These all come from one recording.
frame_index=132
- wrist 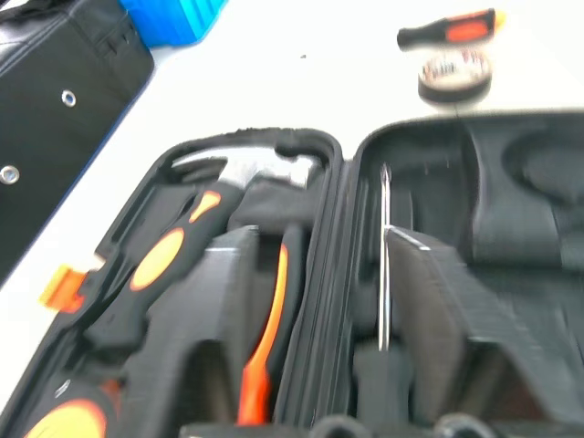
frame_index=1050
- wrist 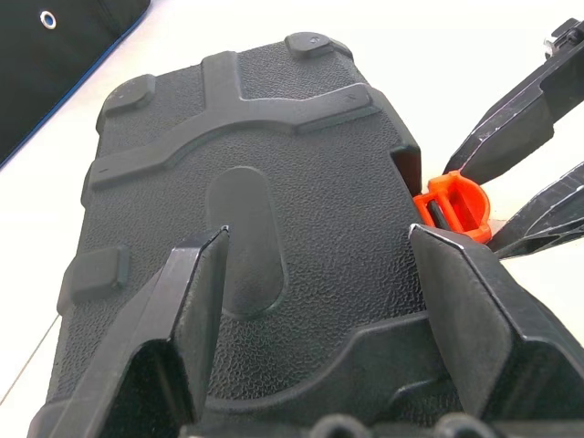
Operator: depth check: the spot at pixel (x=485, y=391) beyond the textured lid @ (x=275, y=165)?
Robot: nope
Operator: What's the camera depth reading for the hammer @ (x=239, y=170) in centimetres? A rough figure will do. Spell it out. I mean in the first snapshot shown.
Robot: twenty-four centimetres
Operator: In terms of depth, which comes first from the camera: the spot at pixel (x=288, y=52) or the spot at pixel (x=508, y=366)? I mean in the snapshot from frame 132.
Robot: the spot at pixel (x=508, y=366)
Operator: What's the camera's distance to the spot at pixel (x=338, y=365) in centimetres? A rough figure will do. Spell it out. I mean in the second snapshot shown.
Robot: nine centimetres
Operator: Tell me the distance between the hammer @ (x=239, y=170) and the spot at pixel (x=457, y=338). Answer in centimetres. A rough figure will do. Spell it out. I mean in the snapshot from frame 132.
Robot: nineteen centimetres
